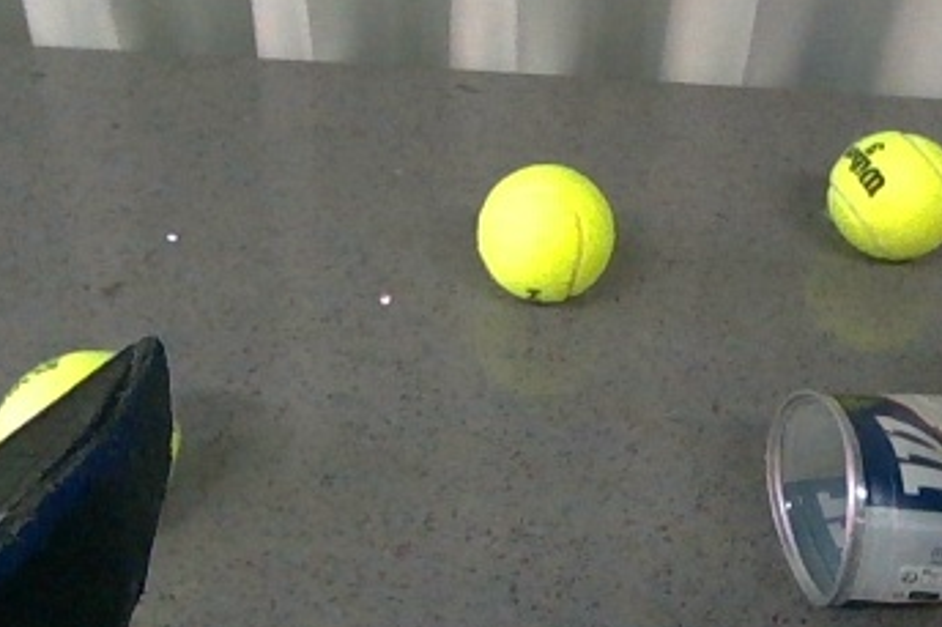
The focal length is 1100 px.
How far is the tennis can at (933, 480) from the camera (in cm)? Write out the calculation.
Physical span ≈ 7.1 cm
Edges: (932, 395), (936, 600)
Span in the image = √((936 − 932)² + (600 − 395)²) = 205 px
Distance = focal length × physical span ÷ span in the image = 1100 × 7.1 ÷ 205 = 38.1 cm
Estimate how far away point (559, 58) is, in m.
0.757
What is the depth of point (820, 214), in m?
0.630
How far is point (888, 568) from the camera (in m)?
0.370
